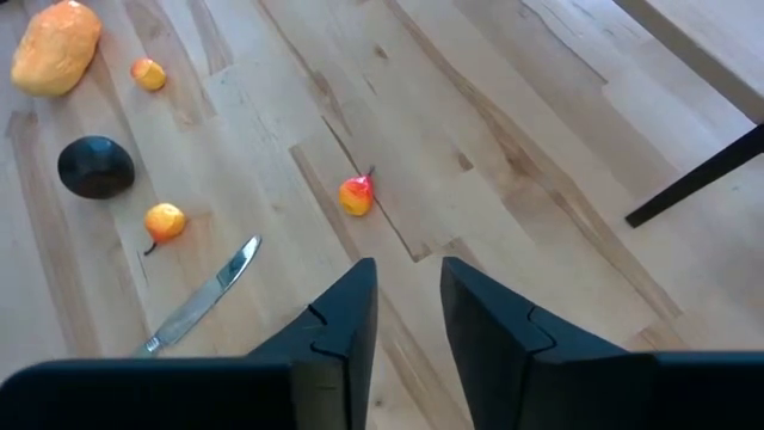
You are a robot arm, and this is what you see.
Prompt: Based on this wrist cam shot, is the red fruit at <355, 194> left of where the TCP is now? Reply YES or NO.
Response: YES

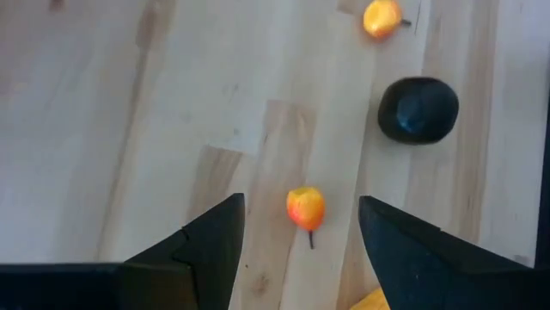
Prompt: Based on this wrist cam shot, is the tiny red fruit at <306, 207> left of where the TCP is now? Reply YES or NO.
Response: NO

